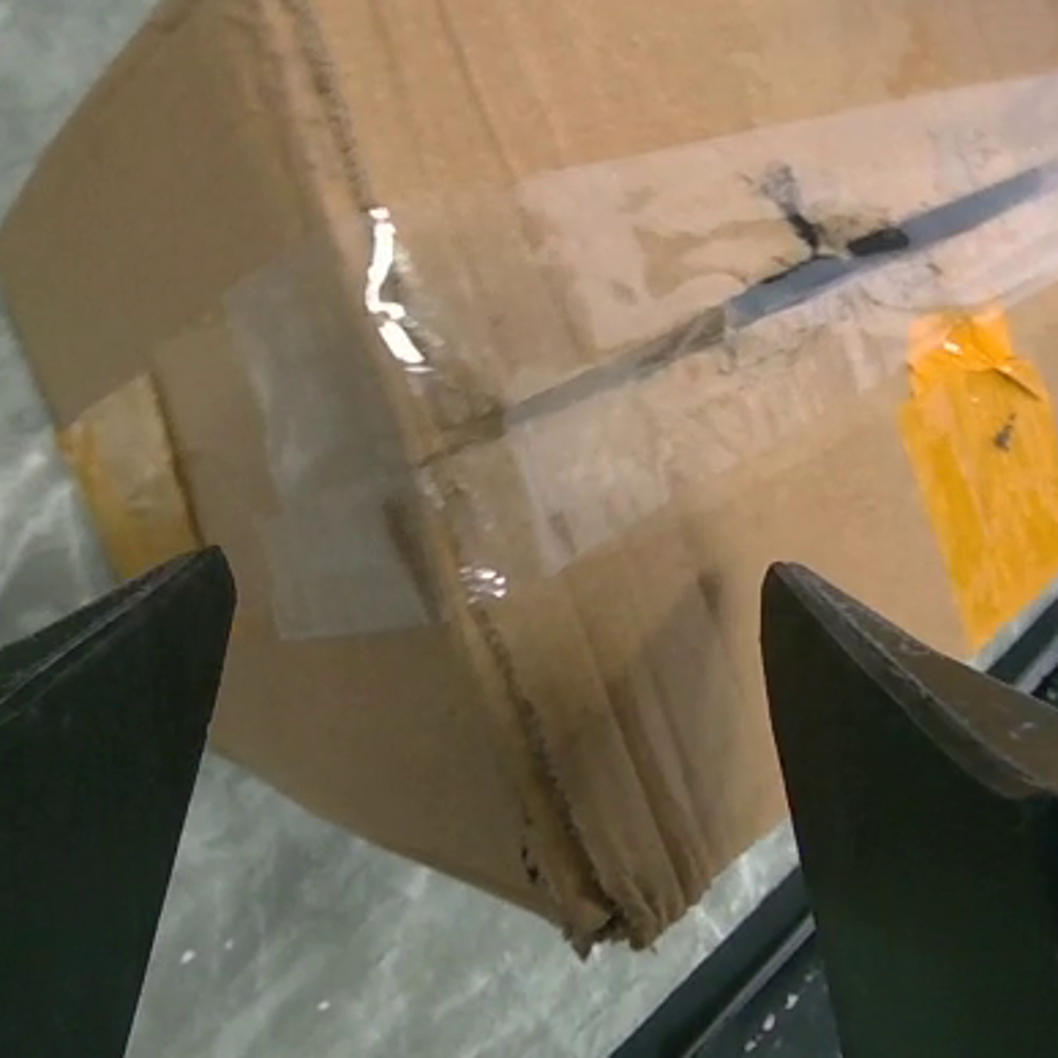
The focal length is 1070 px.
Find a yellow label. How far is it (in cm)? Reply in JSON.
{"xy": [977, 418], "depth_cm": 20.4}
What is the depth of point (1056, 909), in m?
0.064
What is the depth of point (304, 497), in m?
0.162
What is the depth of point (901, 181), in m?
0.198
